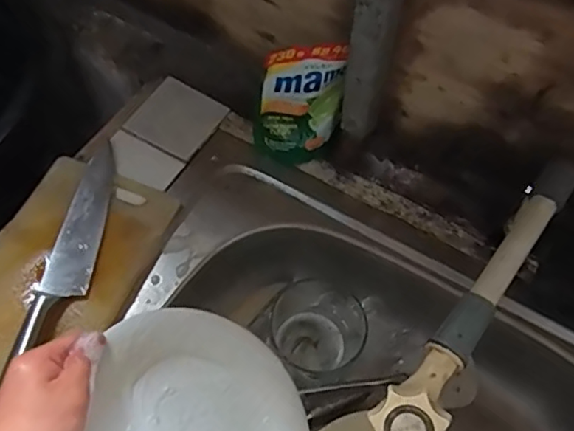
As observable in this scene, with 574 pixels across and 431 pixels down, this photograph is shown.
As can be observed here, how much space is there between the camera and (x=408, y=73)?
0.55m

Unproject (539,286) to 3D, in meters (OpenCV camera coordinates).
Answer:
(0.258, 0.073, 0.582)

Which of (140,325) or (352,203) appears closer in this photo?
(140,325)

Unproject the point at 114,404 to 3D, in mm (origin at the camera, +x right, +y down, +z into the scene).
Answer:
(-126, 138, 418)

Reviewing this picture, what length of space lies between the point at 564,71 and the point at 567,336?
26.7 centimetres

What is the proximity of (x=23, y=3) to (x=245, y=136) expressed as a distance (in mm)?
399

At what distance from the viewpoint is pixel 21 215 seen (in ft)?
1.92

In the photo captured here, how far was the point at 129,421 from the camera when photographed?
1.376 ft

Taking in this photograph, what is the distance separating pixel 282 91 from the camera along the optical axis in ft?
1.88

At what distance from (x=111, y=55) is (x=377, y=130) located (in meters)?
0.37

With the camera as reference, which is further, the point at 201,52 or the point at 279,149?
the point at 201,52

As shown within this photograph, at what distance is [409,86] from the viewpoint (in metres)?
0.57

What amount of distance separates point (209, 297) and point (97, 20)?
1.382 ft

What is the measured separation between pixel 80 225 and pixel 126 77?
26.5 centimetres

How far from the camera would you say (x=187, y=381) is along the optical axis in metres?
0.46

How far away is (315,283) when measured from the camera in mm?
657

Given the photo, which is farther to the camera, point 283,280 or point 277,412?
point 283,280

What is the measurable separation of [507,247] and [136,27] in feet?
1.84

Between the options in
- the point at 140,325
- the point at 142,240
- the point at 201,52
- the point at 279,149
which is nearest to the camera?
the point at 140,325

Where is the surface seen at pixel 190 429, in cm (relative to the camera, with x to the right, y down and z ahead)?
(-7.5, 16.6, 44.1)

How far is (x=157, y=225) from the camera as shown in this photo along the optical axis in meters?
0.59

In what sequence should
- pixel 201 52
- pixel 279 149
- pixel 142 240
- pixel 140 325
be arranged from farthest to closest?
pixel 201 52, pixel 279 149, pixel 142 240, pixel 140 325

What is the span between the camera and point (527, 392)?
1.986ft
